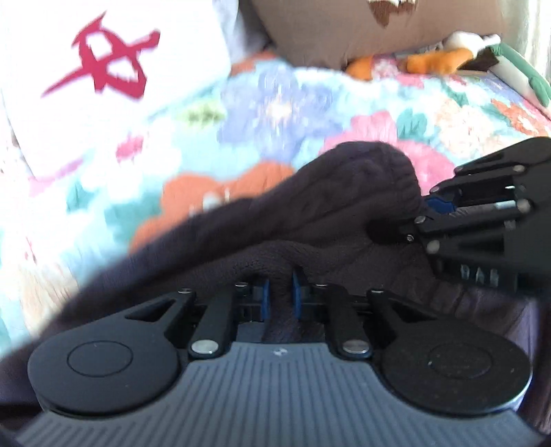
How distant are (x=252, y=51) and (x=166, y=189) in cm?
28.0

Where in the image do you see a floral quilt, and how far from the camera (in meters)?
(240, 113), 0.286 meters

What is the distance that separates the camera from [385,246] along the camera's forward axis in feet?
0.534

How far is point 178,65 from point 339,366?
1.058 feet

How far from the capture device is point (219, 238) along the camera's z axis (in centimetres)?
14.8

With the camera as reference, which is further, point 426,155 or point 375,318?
point 426,155

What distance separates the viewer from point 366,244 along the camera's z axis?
0.534 feet

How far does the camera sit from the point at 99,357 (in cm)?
4.8

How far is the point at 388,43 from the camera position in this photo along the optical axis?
309 millimetres

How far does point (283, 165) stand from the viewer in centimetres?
24.3

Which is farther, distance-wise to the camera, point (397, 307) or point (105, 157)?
point (105, 157)

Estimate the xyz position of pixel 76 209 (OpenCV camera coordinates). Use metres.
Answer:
(-0.227, -0.005, 0.223)

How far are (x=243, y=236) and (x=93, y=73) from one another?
10.44 inches

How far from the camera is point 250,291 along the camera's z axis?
0.344ft

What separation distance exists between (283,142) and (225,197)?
8.8 centimetres

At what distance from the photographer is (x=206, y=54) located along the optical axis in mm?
267

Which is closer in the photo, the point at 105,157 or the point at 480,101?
the point at 105,157

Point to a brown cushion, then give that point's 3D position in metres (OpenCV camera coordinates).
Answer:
(344, 31), at (0.094, -0.263, 0.294)

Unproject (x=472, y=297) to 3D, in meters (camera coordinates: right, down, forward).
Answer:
(0.138, 0.060, 0.139)
